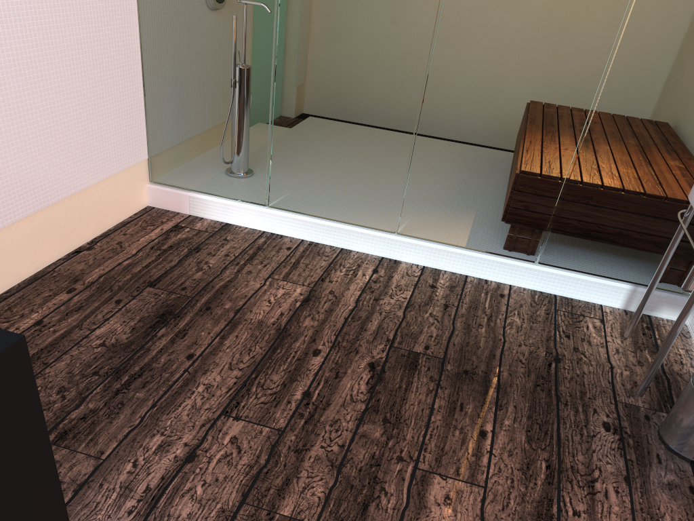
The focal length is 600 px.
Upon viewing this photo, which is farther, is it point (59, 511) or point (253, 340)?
point (253, 340)

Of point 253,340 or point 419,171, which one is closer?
point 253,340

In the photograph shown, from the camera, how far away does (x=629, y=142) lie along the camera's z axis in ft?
8.02

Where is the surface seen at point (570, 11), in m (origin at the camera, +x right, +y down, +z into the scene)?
(0.85, -1.04, 2.29)

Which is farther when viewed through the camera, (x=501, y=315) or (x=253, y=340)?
(x=501, y=315)

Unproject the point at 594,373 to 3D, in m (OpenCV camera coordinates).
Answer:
(0.96, 0.35, 2.34)

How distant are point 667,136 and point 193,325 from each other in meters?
2.02

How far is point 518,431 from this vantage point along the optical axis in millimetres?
2015

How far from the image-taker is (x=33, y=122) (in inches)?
90.8

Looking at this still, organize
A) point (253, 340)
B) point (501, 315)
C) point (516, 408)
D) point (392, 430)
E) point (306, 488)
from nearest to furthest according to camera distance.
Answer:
point (306, 488) < point (392, 430) < point (516, 408) < point (253, 340) < point (501, 315)

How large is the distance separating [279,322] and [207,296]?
349mm

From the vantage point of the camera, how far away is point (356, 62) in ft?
8.52

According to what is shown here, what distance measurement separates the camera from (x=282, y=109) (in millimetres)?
2791

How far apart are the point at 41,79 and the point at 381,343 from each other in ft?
5.42

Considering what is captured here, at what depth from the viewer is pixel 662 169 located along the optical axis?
2.46m

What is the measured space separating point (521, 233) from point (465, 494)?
1.40 m

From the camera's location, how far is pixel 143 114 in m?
2.99

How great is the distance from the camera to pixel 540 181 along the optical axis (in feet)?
8.61

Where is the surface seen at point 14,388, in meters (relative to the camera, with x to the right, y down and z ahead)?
(-0.51, 0.16, 0.92)

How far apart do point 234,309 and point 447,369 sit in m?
0.89

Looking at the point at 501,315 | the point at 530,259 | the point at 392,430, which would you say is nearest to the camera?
the point at 392,430

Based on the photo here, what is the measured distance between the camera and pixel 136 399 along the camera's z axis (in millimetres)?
1946

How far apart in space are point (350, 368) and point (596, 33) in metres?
1.58
